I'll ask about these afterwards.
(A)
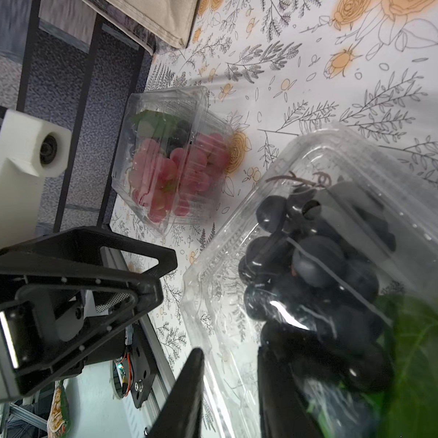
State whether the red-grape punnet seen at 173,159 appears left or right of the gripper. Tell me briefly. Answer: Left, judging by the image.
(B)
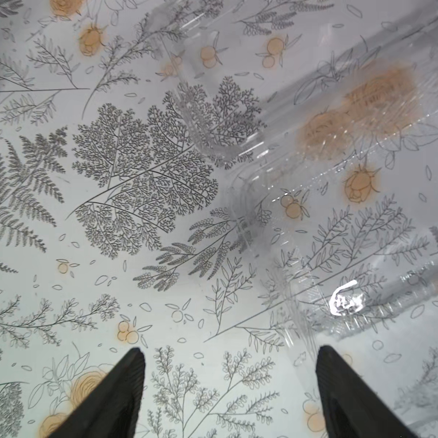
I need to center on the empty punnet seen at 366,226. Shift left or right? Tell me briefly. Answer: Going by the photo, right.
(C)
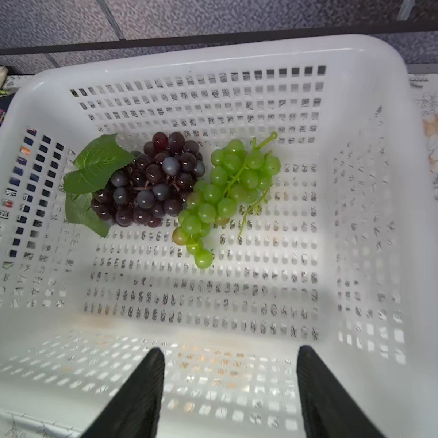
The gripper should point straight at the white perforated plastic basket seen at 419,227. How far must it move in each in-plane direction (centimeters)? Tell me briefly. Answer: Just 11.2 centimeters to the right and 2.0 centimeters up.
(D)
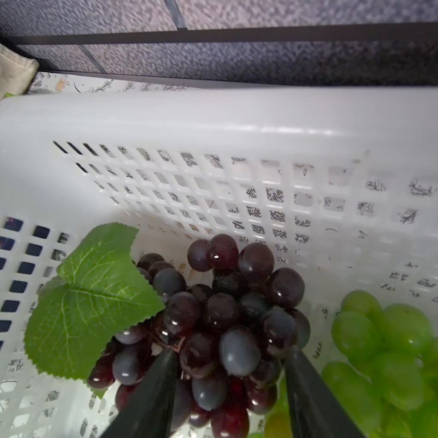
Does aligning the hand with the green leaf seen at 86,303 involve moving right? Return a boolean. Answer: false
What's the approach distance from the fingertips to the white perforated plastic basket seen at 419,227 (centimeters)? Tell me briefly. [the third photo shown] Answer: 6.6 centimeters or so.
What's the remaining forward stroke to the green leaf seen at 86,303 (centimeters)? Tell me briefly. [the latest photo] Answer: Close to 3.0 centimeters.
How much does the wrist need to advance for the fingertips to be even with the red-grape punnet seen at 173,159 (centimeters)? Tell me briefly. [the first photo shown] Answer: About 16.1 centimeters along the axis.
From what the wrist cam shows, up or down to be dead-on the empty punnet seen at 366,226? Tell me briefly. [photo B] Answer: It's up.
